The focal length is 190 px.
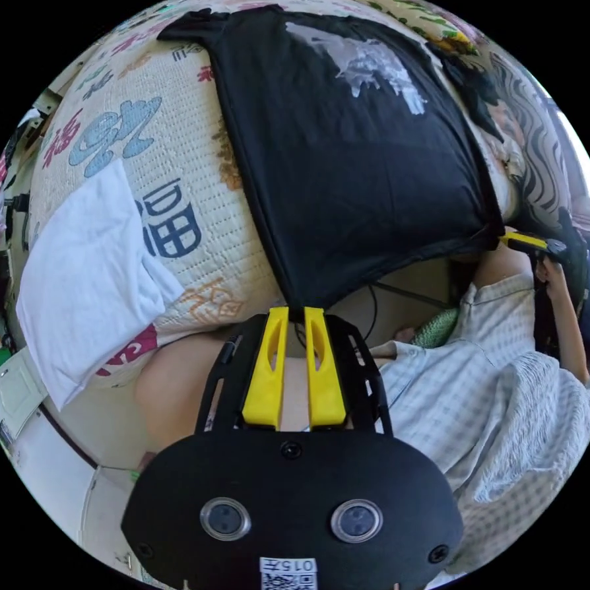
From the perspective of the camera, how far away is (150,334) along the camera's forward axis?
0.184 metres

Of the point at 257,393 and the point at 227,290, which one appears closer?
the point at 257,393

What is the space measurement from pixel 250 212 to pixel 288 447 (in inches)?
7.77

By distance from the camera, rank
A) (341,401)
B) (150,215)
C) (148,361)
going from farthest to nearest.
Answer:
(148,361) → (150,215) → (341,401)

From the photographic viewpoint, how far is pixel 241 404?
62 mm

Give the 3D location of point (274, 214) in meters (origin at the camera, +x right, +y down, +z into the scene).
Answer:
(-0.022, -0.085, 0.185)

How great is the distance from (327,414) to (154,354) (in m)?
0.261

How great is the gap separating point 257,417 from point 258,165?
21.5 centimetres

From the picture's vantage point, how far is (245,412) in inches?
2.34

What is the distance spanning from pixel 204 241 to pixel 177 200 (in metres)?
0.058

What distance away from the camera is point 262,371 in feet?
0.251

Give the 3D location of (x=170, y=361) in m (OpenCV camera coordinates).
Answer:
(-0.165, 0.085, 0.203)

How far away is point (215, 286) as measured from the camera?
0.644ft

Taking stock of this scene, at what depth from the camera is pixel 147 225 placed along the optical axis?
15.8cm

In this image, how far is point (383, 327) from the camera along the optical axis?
36.25 inches

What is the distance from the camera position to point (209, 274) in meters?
0.188

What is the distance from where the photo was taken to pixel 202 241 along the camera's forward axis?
17.5cm

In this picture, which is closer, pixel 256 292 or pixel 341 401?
pixel 341 401

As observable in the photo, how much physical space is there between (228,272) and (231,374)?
141mm

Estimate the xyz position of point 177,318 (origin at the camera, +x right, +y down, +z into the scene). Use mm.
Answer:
(-140, 26, 193)

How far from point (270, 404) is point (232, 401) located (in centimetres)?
1.5

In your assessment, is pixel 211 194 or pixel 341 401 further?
pixel 211 194

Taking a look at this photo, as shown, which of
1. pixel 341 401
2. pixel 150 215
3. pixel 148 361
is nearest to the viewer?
pixel 341 401
